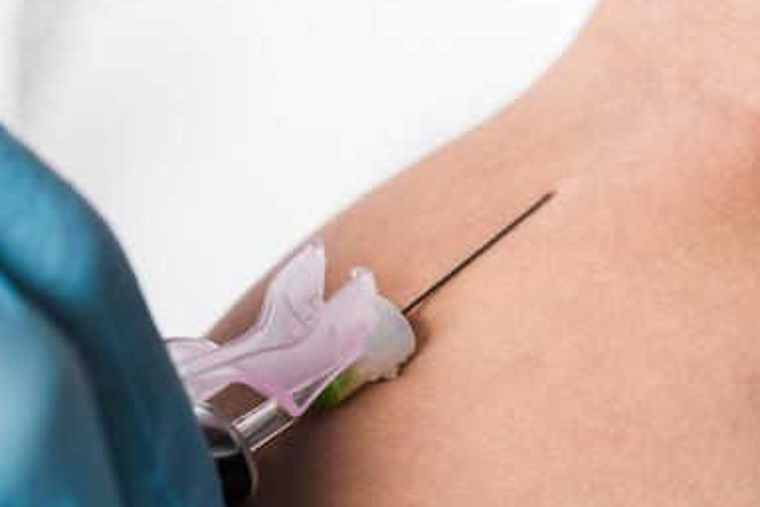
### Estimate the camera's range to point x=549, y=167.
0.255 metres

### The pink plastic wing near x=287, y=337 from the needle near x=474, y=254, distance?
0.029 metres

### If I'm looking through this camera, how far away is the pink plastic wing near x=287, y=337?
0.231 metres

### Is point x=18, y=468 at a shallower depth than the needle near x=474, y=254? True or false?
true

### Can you measure point x=616, y=397 to point x=549, y=167?
0.034 metres

